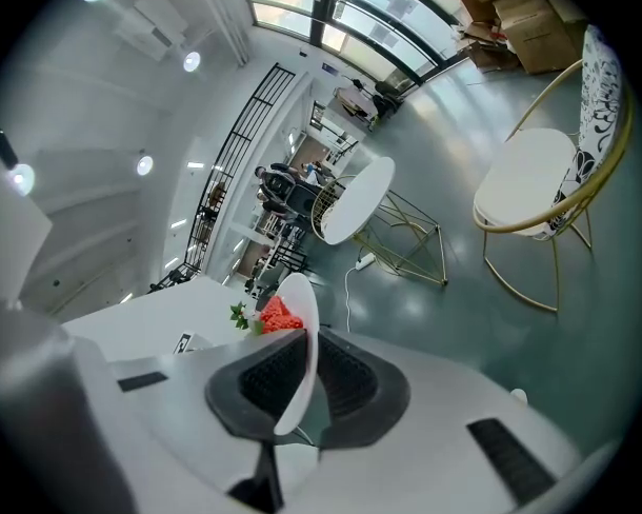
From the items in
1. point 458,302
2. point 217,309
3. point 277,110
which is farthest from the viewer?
point 277,110

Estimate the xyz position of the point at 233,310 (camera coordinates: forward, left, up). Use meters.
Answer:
(1.289, 0.793, -0.486)

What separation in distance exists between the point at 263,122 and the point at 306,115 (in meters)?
3.512

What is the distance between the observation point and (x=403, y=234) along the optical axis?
128.2 cm

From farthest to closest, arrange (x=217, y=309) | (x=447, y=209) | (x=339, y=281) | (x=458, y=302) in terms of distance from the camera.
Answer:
(x=217, y=309), (x=339, y=281), (x=447, y=209), (x=458, y=302)

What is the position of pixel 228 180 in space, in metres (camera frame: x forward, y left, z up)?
(4.665, 3.151, 2.627)

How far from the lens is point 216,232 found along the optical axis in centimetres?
492.0

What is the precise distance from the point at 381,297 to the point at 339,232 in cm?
75.2

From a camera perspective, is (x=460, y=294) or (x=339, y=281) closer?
(x=460, y=294)

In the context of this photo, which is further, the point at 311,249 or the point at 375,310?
the point at 311,249

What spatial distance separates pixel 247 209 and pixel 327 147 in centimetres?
521.9

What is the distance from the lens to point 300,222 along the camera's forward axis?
102.70 inches

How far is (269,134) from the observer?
13.021 feet

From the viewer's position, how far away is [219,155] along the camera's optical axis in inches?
155.01

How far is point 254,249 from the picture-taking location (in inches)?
286.63

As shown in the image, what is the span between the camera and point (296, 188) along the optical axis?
75.54 inches

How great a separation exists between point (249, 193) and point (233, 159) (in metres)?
1.292

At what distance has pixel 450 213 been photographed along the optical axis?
0.933m

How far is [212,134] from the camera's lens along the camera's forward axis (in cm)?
410.9

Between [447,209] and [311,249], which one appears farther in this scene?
[311,249]

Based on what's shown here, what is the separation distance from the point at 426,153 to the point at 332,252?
74.92 inches

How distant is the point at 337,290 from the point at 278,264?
1122 millimetres

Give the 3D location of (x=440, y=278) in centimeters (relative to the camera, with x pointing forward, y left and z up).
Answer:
(83.0, -71.7, -13.1)
